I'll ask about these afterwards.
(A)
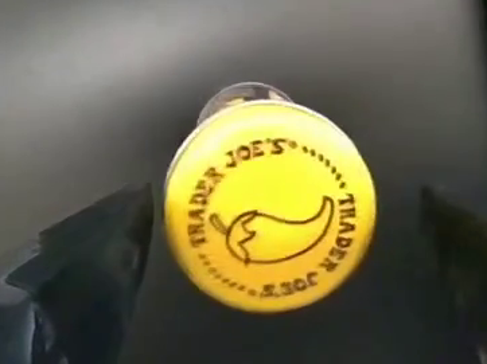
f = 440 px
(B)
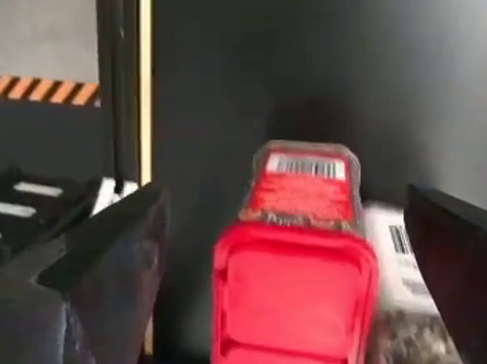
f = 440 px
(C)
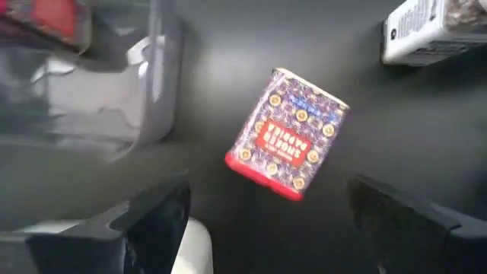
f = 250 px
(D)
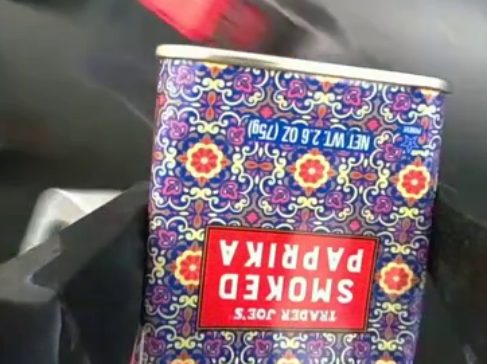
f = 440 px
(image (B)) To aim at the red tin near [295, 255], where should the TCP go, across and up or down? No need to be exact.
Right by 0 in / down by 1 in
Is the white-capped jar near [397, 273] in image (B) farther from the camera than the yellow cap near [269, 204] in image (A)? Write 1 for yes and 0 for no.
1
